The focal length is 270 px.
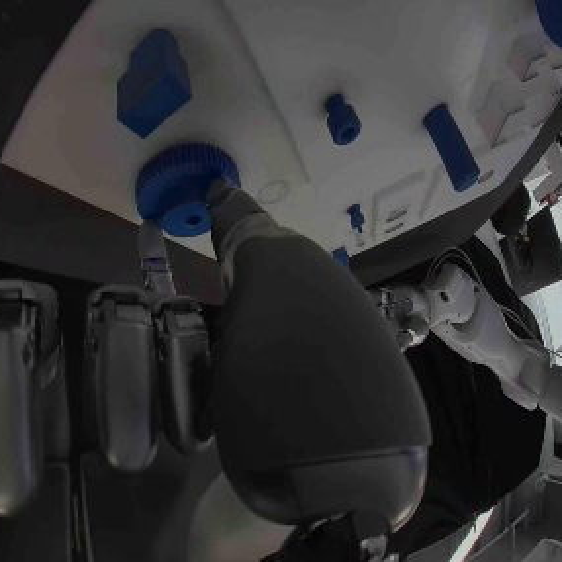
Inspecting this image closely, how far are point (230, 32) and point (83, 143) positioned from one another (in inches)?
2.96

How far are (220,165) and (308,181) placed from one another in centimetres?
7.9

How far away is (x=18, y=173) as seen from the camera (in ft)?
0.28

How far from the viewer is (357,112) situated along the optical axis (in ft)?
0.38

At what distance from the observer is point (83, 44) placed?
5.5 centimetres

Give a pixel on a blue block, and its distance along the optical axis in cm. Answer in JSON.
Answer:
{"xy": [153, 81], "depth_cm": 5.8}

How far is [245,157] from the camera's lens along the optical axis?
13.8cm

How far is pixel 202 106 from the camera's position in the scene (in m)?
0.10

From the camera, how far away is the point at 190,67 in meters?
0.08

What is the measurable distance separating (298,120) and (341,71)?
0.084 feet

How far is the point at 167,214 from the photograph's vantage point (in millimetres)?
121

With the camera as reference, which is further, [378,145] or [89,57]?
[378,145]

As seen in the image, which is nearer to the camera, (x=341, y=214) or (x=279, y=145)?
(x=279, y=145)

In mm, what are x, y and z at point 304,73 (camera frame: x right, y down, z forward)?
(11, -60, 86)

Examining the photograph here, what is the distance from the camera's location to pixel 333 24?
72 millimetres

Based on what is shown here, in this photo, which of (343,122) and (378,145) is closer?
(343,122)

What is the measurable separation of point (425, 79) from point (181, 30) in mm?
109

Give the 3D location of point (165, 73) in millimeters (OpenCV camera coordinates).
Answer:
(-29, -45, 57)
